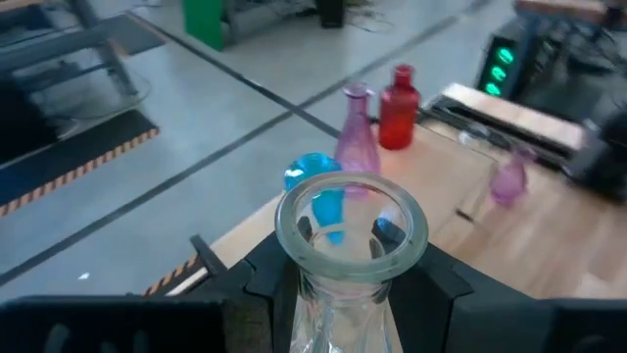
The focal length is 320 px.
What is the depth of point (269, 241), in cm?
8.6
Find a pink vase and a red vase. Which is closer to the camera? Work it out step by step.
Pink vase: at (507, 181), depth ≈ 58.1 cm
Red vase: at (399, 96), depth ≈ 45.8 cm
Compare the depths: 45.8 < 58.1
Answer: red vase
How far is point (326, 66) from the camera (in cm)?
287.1
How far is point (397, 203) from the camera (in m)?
0.091
